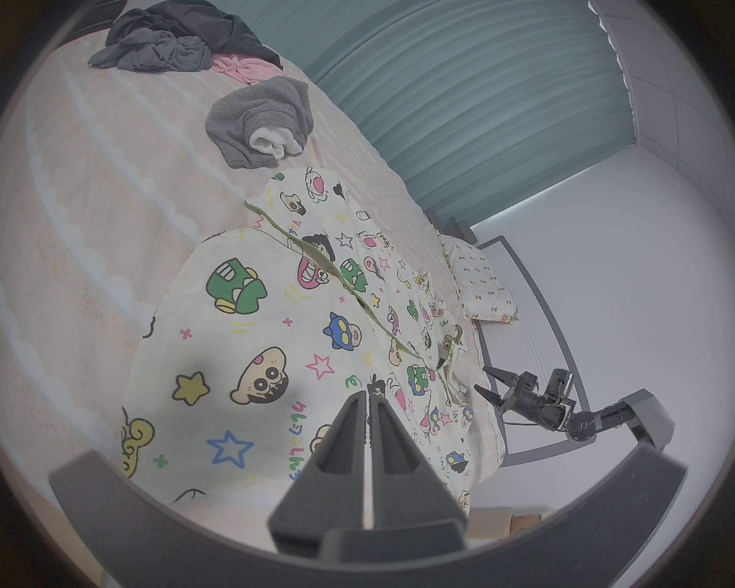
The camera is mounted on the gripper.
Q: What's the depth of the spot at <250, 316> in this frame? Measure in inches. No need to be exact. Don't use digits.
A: six inches
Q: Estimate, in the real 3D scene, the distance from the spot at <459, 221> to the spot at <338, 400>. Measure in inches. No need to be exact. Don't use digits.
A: seventy-seven inches
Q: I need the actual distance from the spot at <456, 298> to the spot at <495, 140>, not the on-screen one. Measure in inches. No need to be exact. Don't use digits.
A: fifty-one inches
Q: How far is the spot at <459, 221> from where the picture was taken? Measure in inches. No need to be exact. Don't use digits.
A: sixty-seven inches
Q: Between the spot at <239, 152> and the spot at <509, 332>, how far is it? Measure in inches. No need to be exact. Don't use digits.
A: fifty-two inches
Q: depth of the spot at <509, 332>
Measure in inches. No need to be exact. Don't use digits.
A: thirty-eight inches
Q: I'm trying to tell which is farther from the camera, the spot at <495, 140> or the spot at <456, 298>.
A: the spot at <495, 140>
